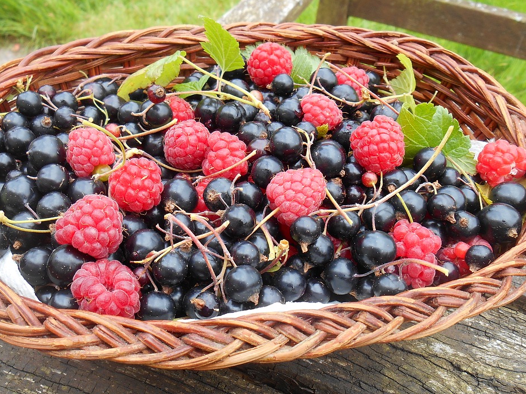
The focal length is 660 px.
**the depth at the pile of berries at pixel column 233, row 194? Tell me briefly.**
The pile of berries at pixel column 233, row 194 sits about 262 millimetres away.

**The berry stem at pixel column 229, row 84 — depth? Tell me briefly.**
297 millimetres from the camera.

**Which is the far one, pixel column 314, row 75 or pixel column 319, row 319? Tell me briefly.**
Pixel column 314, row 75 is farther.

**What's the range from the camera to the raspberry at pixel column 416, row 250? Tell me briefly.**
Maybe 252 millimetres.

